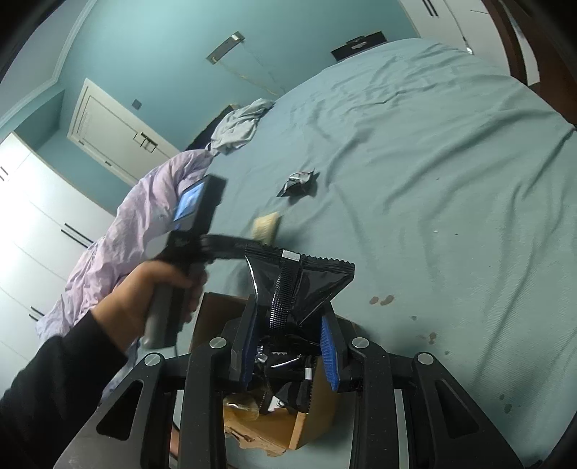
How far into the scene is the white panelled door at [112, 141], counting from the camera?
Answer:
The depth is 66.0 in.
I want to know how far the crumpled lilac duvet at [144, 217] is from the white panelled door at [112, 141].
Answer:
It comes to 80.6 in.
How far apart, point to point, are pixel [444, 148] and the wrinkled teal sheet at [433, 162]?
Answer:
Somewhere around 1.3 in.
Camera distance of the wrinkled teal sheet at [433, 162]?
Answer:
The camera is 9.3 in from the wrinkled teal sheet at [433, 162].
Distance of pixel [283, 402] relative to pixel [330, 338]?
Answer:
I'd say 4.4 in.
